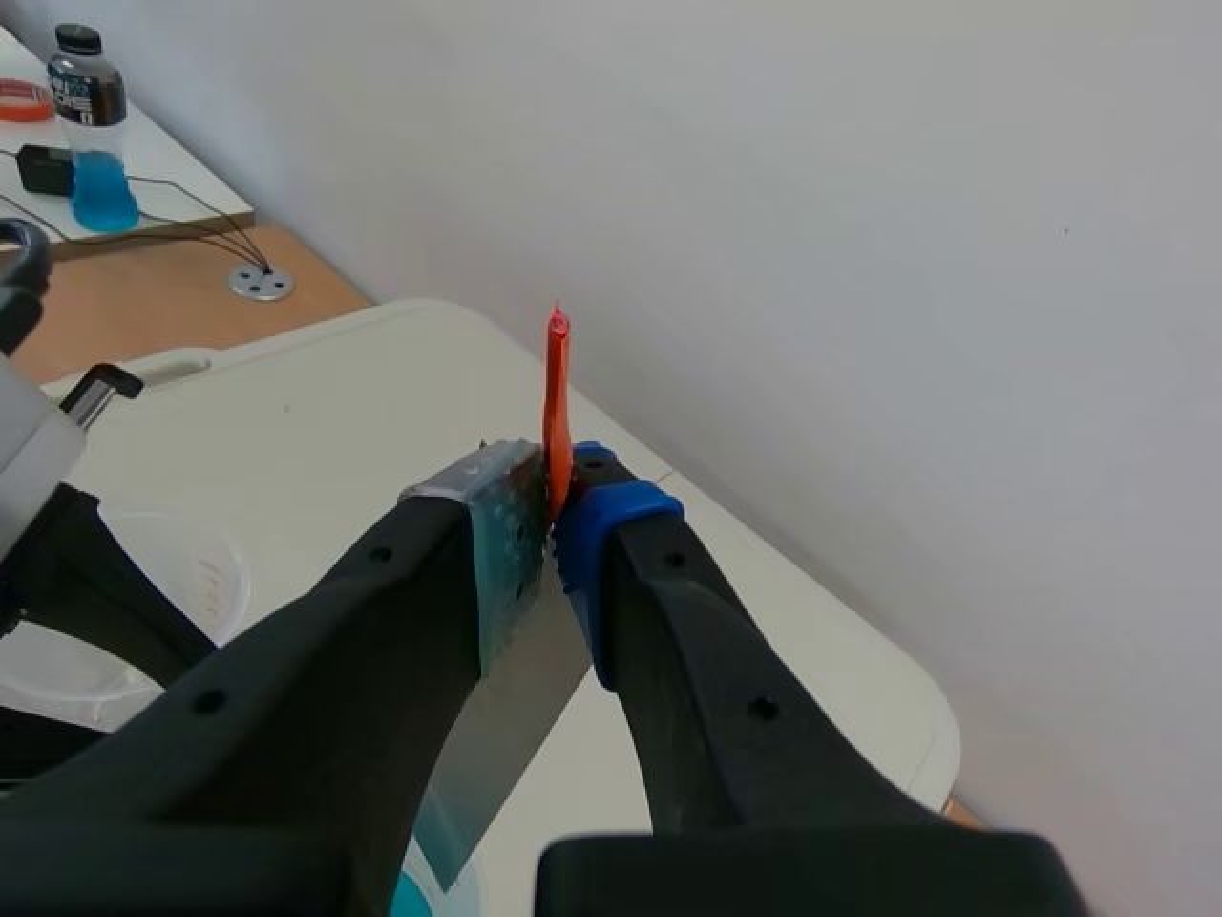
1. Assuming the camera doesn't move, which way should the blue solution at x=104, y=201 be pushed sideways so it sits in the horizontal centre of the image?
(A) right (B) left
(A)
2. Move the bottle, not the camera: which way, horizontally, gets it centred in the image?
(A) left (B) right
(B)
